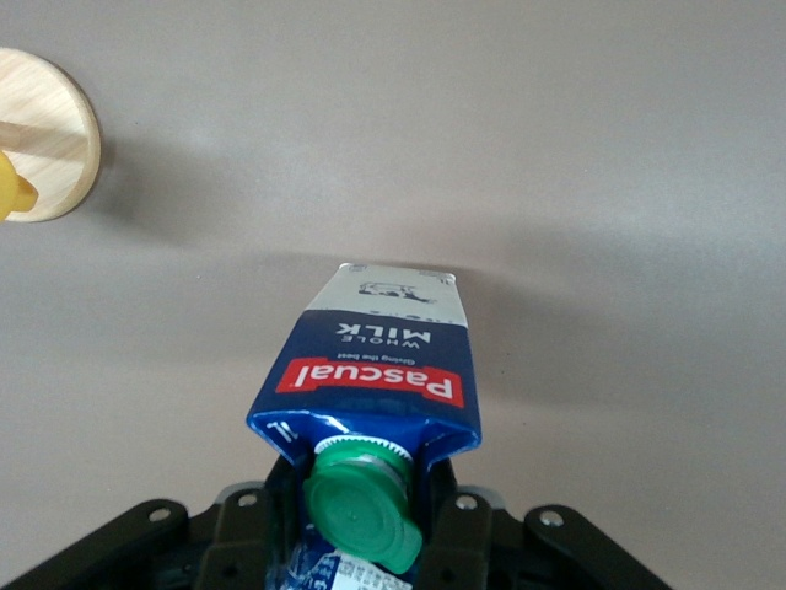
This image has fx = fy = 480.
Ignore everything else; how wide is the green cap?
around 2.9 centimetres
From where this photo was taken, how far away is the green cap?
around 12.3 centimetres
